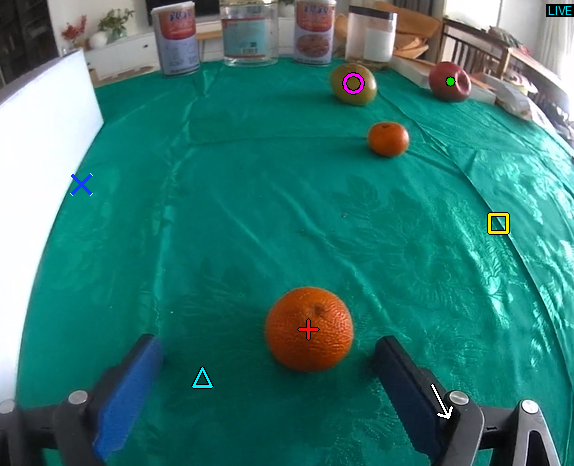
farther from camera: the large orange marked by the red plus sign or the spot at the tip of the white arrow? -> large orange marked by the red plus sign
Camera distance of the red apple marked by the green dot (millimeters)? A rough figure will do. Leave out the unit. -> 326
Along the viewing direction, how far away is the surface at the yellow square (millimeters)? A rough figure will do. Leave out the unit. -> 180
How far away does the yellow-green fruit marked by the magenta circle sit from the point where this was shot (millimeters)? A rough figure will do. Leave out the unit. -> 266
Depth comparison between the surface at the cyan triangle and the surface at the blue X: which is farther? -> surface at the blue X
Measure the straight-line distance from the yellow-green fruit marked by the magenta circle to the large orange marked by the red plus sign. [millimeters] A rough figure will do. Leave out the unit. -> 266
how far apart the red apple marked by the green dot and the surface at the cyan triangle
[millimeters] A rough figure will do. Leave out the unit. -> 460
